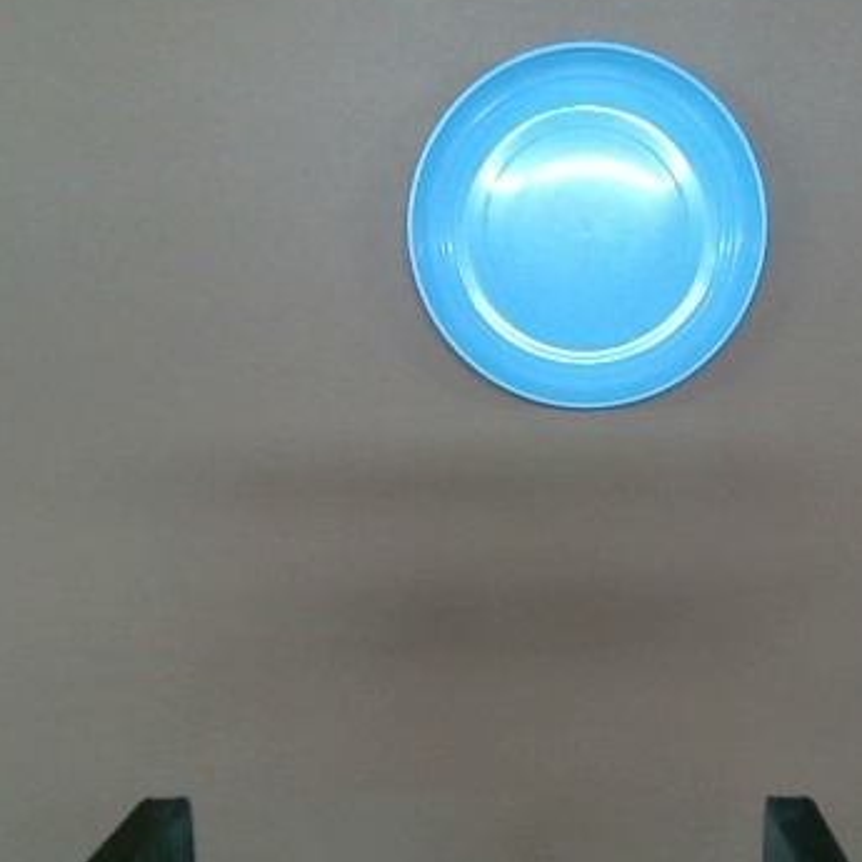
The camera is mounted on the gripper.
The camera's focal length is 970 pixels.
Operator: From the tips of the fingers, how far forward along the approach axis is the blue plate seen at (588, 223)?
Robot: ~0.401 meters.
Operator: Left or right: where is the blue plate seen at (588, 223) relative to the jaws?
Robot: Right.
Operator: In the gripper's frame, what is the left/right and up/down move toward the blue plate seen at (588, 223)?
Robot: Right 0.036 meters, up 0.158 meters.
